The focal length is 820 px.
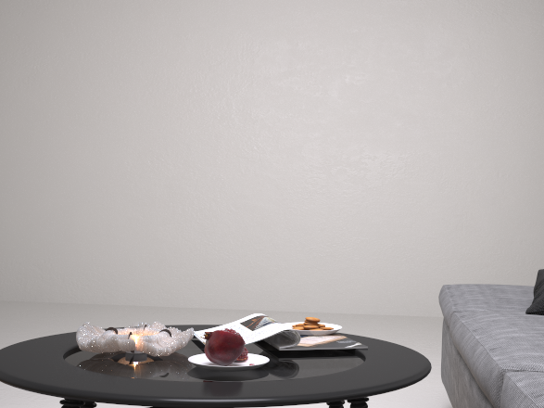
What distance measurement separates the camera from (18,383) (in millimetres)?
1538

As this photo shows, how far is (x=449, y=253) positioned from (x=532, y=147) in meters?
1.09

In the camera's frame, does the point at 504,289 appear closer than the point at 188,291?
Yes

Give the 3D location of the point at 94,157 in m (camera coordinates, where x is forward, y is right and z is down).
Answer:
(6.84, -1.42, -0.38)

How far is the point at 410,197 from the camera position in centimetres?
654

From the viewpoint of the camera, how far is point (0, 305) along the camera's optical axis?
21.6ft

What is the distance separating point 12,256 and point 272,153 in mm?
2235

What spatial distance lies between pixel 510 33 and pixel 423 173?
1.35m

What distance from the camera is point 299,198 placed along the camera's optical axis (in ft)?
21.8

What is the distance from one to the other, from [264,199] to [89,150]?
1469 mm

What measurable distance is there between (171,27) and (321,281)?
7.85ft

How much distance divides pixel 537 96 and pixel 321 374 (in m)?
5.31

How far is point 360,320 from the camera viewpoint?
6.17 m

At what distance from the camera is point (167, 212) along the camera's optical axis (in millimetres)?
6765

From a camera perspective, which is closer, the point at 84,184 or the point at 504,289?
the point at 504,289

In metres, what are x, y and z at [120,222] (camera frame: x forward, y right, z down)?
(6.81, -1.20, 0.14)

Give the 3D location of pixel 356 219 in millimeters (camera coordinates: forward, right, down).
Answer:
(6585, 678, 124)

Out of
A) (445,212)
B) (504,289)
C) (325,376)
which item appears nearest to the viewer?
(325,376)

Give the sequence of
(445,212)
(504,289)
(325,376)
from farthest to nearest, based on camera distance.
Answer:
(445,212) → (504,289) → (325,376)

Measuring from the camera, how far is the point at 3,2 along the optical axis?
6.95m

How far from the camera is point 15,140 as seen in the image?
22.7ft

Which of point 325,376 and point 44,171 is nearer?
point 325,376

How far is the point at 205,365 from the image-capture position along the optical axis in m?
1.68
